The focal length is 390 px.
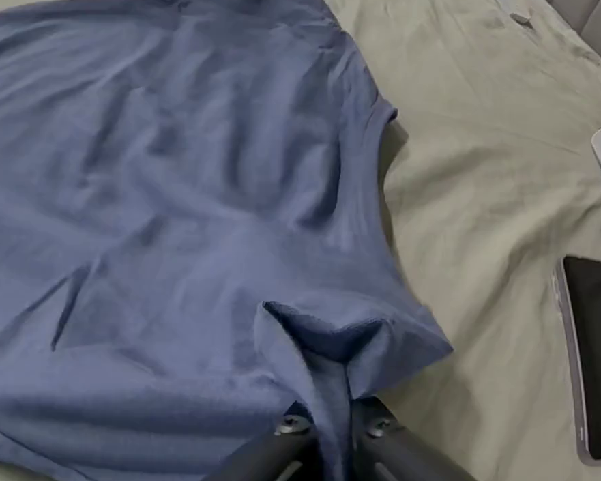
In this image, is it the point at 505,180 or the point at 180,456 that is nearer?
the point at 180,456

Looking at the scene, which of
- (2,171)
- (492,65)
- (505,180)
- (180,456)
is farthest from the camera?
(492,65)

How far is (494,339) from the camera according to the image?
225 mm

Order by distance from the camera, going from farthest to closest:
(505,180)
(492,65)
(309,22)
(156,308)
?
(492,65) → (309,22) → (505,180) → (156,308)

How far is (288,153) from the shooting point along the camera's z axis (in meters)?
0.28

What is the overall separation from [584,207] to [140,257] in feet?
1.24

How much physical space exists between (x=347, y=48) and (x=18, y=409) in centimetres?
39.7

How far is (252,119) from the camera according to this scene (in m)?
0.29

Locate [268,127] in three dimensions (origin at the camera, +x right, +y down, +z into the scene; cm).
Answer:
(-2.6, -8.7, 29.1)

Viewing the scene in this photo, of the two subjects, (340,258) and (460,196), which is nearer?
(340,258)

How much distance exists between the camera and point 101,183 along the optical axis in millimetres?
243

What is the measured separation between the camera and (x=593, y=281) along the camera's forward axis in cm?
25.2

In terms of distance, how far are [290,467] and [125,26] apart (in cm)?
42.6

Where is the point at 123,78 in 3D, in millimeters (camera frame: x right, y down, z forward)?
(-160, -141, 304)

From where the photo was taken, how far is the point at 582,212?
302 mm

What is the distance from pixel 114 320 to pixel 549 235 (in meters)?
0.32

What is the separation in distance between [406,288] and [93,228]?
7.78 inches

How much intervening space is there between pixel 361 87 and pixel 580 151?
27.1cm

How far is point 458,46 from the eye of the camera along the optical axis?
43.0cm

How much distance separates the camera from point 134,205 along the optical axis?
0.776ft

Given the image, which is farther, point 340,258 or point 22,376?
point 340,258

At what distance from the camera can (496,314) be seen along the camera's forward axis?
0.769 feet

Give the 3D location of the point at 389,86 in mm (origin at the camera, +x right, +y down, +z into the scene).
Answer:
(84, -150, 350)
